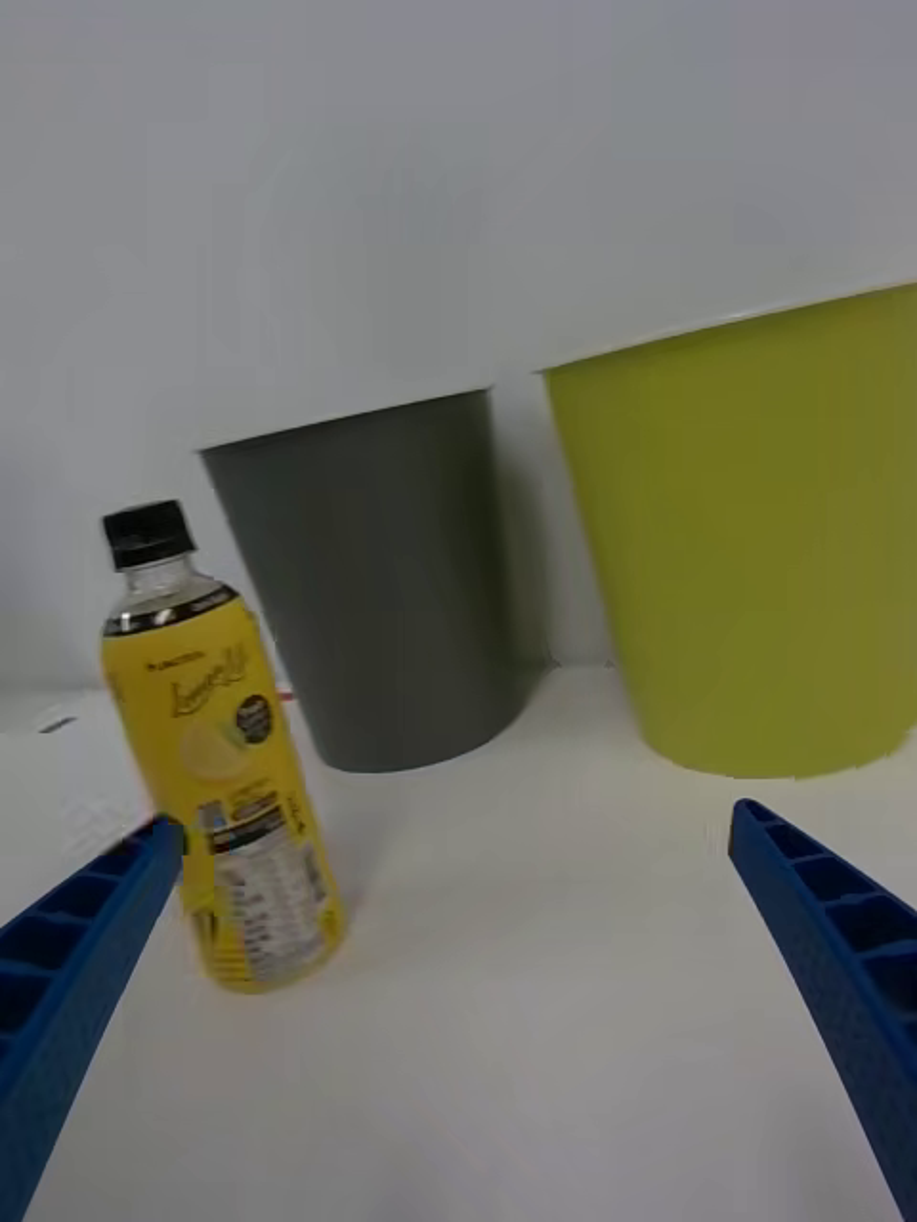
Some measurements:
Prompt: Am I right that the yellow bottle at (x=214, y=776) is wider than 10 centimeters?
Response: nope

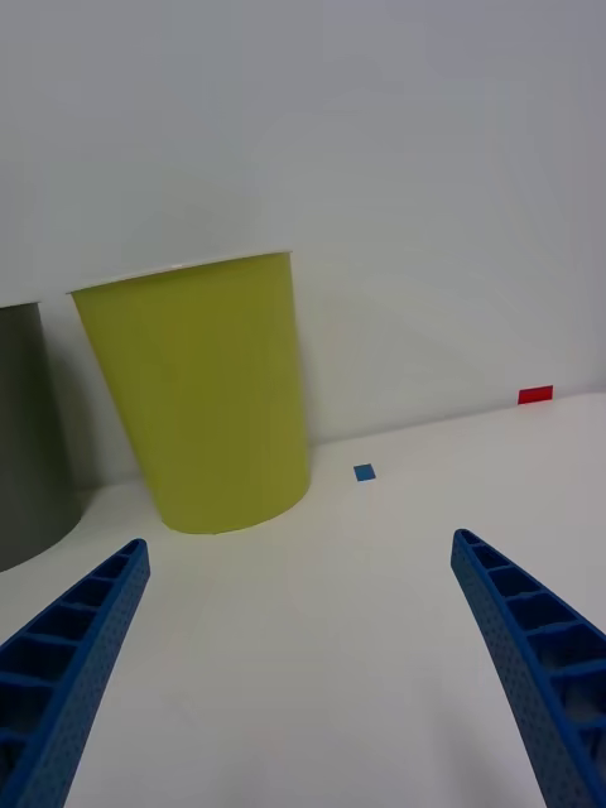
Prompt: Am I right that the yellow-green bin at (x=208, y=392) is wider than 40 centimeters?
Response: nope

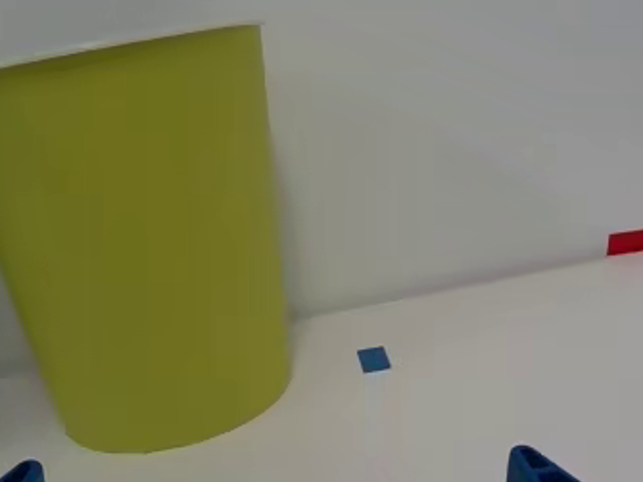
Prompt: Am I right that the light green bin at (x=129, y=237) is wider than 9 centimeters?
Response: yep

